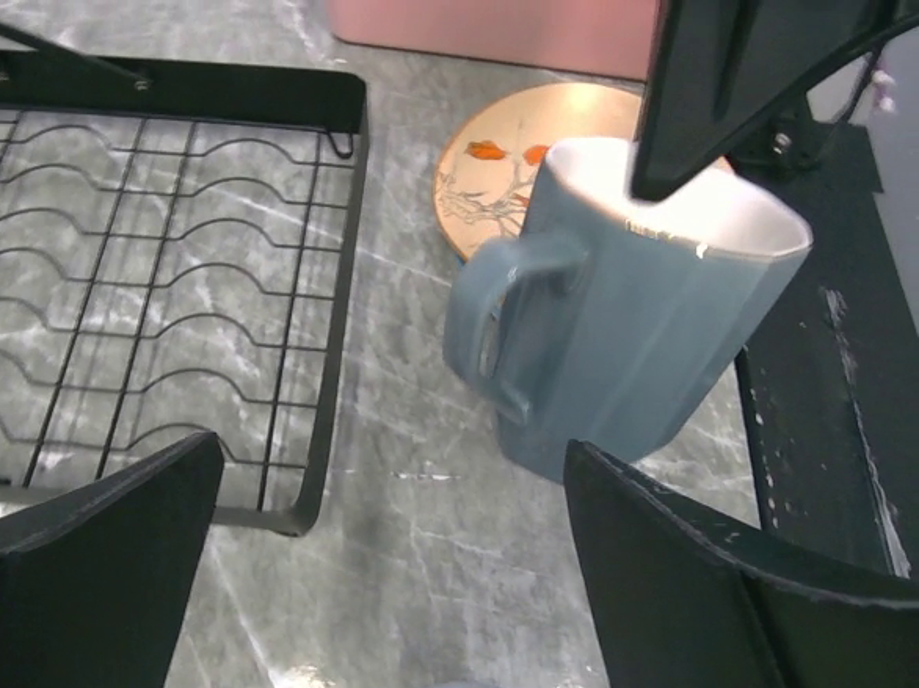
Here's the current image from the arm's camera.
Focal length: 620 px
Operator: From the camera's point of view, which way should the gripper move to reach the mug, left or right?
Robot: right
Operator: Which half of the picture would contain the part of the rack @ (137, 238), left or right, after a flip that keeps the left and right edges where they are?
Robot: left
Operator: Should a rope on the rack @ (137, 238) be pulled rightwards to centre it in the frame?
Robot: yes
